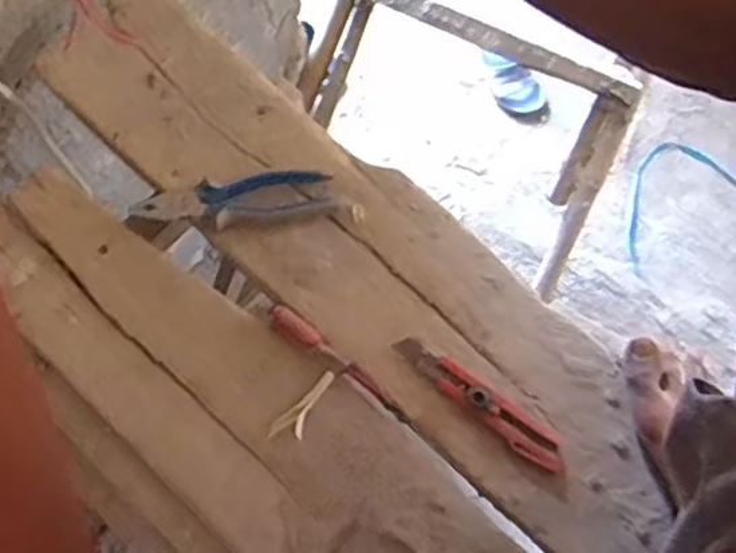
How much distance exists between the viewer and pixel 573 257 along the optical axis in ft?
6.35

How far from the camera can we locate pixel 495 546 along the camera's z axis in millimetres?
700

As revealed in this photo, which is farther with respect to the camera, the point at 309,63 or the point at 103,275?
the point at 309,63

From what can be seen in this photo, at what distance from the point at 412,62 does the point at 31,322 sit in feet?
4.75

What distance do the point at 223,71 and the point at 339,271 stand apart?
0.788ft

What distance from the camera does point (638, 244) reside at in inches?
77.65

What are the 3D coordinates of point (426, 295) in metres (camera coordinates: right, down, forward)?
(0.055, 0.018, 0.745)

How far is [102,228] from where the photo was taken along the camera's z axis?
756mm

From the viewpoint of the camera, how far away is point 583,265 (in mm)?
1931

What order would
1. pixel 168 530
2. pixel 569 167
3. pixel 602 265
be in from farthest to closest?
pixel 602 265 → pixel 569 167 → pixel 168 530

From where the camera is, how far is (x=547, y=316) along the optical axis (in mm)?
739

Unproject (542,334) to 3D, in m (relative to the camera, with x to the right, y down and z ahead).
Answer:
(0.159, 0.053, 0.736)

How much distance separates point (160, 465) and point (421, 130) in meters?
1.44

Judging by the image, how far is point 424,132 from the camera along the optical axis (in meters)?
2.00

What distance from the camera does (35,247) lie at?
750 mm

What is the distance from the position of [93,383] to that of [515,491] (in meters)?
0.39

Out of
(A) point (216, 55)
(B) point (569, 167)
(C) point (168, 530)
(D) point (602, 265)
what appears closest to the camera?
(C) point (168, 530)

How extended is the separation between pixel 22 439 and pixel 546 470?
52.8 centimetres

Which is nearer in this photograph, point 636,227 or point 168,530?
point 168,530

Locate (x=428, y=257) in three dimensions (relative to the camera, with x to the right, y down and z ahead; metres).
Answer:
(0.056, -0.018, 0.751)

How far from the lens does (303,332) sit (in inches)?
28.61

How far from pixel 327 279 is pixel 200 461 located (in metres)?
0.20

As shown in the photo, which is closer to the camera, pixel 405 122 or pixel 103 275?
pixel 103 275
